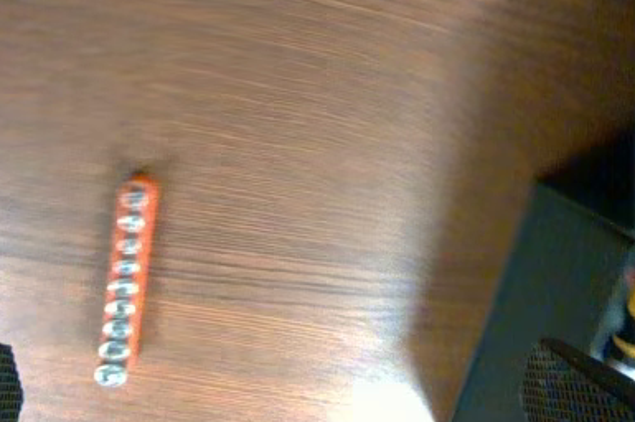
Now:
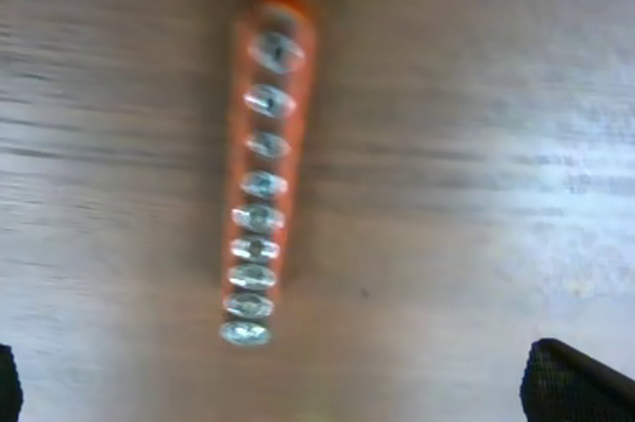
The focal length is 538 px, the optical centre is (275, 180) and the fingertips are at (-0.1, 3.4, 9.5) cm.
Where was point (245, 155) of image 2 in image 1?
[116, 251]
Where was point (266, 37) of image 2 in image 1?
[131, 195]
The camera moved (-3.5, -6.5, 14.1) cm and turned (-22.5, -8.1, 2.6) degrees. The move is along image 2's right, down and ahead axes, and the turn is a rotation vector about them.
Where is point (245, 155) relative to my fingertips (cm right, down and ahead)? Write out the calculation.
Same point in image 1: (116, 251)
Lens distortion: small
Corrected for the turn = (116, 251) rotated by (22.5, 8.1, -2.6) degrees = (193, 42)
Shift in y = 42 - 155 = -113 px
Pixels from centre = 42 - 180 = -138 px
Depth = (focal length * move down - pixels from centre * move ahead) / shift = (538 * (-6.5) - (-138) * 14.1) / (-113) = (-3497 - (-1945.8)) / (-113) = -1551.2 / (-113) = 13.7 cm
Right of the camera = (x - centre x) * depth / focal length = (245 - 275) * 13.7 / 538 = -0.8 cm
Down from the camera = (y - centre y) * depth / focal length = (155 - 180) * 13.7 / 538 = -0.6 cm
Offset = (right, down, depth) - fingertips = (-0.8, -0.6, 13.7) - (-0.1, 3.4, 9.5) = (-0.7, -4.0, 4.2) cm
Would the fingertips close on that exact spot? no
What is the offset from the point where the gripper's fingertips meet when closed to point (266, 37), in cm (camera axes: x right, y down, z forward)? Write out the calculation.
Same point in image 1: (131, 195)
Lens distortion: small
Corrected for the turn = (131, 195) rotated by (22.5, 8.1, -2.6) degrees = (200, -18)
Shift in x = 200 - 266 = -66 px
Pixels from centre = 200 - 275 = -75 px
Depth = (focal length * move right - pixels from centre * move ahead) / shift = (538 * (-3.5) - (-75) * 14.1) / (-66) = (-1883 - (-1057.5)) / (-66) = -825.5 / (-66) = 12.5 cm
Right of the camera = (x - centre x) * depth / focal length = (266 - 275) * 12.5 / 538 = -0.2 cm
Down from the camera = (y - centre y) * depth / focal length = (37 - 180) * 12.5 / 538 = -3.3 cm
Offset = (right, down, depth) - fingertips = (-0.2, -3.3, 12.5) - (-0.1, 3.4, 9.5) = (-0.1, -6.7, 3.0) cm
Would the fingertips close on that exact spot? no
